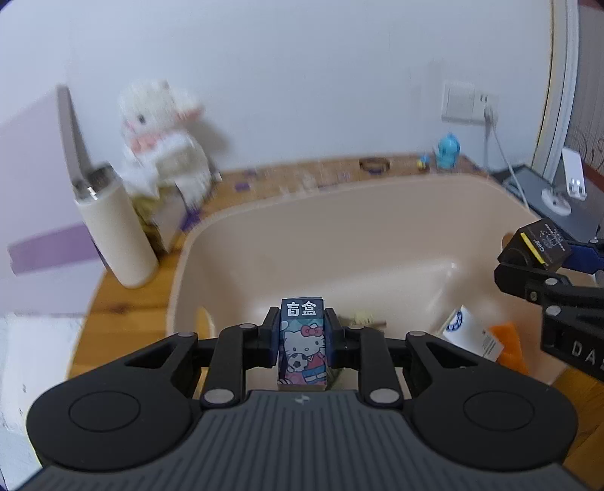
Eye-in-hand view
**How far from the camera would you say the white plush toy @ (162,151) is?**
0.371 m.

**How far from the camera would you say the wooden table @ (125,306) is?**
0.297 m.

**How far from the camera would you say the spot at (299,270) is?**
0.271 m.

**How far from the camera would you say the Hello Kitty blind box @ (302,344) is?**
0.119 m.

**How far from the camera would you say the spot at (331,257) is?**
0.272 m.

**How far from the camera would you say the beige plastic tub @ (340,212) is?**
0.245 m.

